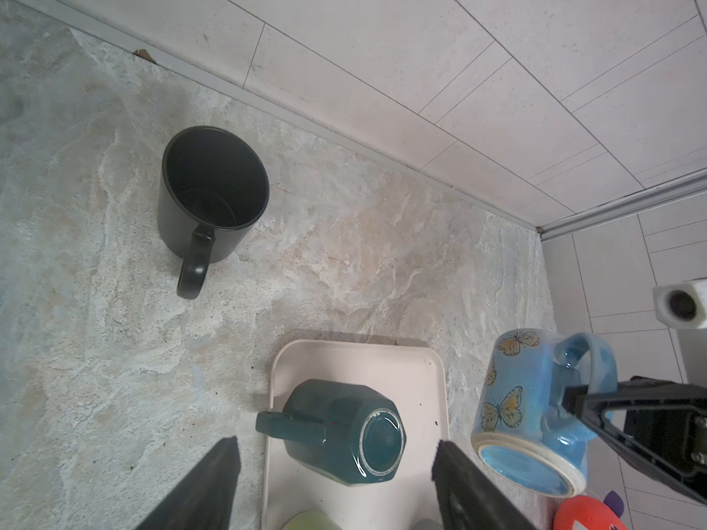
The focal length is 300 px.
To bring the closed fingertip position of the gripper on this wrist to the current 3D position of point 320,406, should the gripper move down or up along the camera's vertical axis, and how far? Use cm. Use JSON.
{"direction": "down", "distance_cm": 6.4}

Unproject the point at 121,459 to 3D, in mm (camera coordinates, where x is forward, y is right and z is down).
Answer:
(222, -189, 148)

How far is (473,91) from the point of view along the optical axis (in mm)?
436

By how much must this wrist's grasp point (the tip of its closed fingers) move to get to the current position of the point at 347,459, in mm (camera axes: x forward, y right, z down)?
(132, 1, 86)

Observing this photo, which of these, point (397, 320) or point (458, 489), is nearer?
point (458, 489)

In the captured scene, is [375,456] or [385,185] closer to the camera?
[375,456]

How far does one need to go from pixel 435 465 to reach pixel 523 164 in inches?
24.54

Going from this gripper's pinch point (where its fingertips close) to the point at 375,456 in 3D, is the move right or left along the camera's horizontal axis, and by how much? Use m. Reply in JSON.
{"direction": "right", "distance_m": 0.024}

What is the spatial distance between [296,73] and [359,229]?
0.206 metres

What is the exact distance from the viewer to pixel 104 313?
0.240 metres

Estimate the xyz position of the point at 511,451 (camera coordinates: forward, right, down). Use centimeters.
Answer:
(23.1, 12.3, 13.7)

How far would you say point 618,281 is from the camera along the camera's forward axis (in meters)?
0.705

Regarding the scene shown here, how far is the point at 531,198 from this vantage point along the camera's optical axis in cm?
70.4

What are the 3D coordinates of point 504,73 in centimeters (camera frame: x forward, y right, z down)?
(41.2, 19.5, -23.2)

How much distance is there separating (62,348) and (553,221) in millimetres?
961

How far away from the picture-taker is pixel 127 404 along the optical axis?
9.17 inches

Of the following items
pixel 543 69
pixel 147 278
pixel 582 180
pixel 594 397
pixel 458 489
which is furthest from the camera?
pixel 582 180

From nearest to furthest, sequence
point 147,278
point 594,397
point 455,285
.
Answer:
point 594,397, point 147,278, point 455,285

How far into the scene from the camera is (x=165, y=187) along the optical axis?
20.7 cm

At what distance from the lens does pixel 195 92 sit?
0.340 metres

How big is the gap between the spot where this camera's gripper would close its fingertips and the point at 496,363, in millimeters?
226

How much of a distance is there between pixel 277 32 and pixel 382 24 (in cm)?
11.8

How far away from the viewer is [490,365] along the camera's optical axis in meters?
0.276

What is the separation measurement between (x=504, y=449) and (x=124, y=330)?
13.00 inches

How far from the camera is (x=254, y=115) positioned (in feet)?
1.244

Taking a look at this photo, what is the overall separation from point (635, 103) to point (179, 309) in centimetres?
65.9

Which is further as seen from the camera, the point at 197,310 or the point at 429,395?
the point at 429,395
